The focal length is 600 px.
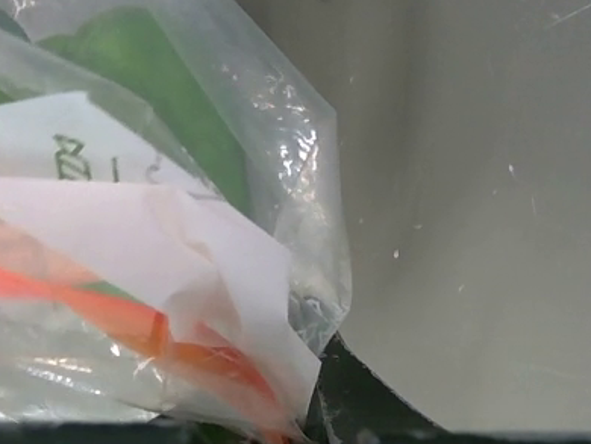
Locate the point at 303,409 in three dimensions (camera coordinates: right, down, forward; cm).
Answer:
(0.1, 2.8, 8.8)

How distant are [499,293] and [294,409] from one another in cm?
12.7

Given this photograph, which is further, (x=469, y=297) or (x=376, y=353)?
(x=376, y=353)

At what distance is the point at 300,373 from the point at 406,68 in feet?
0.352

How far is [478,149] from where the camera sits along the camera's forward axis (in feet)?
0.581

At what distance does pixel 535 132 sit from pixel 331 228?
0.071m

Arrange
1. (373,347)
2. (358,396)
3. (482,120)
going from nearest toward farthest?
(358,396) → (482,120) → (373,347)

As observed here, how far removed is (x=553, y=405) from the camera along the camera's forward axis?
207 millimetres

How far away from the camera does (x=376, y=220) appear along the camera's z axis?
19.8cm

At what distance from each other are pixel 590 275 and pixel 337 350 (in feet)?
0.366

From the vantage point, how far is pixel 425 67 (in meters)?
0.172

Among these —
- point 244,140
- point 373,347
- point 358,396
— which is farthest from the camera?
point 373,347

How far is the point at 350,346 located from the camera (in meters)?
0.223

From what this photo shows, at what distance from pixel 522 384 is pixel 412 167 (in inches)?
3.51

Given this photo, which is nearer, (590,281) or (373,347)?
(590,281)

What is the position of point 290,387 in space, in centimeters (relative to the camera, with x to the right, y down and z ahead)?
(-0.1, 2.6, 9.4)

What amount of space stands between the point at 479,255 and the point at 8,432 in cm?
17.5

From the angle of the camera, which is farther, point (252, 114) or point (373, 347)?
point (373, 347)

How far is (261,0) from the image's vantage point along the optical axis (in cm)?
17.8

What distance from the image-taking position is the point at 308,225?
0.199 metres

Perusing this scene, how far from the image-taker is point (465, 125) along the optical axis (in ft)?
0.574

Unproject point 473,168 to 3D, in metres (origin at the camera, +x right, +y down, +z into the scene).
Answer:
(0.054, -0.016, 0.180)

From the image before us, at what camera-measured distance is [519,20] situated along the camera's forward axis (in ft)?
0.520
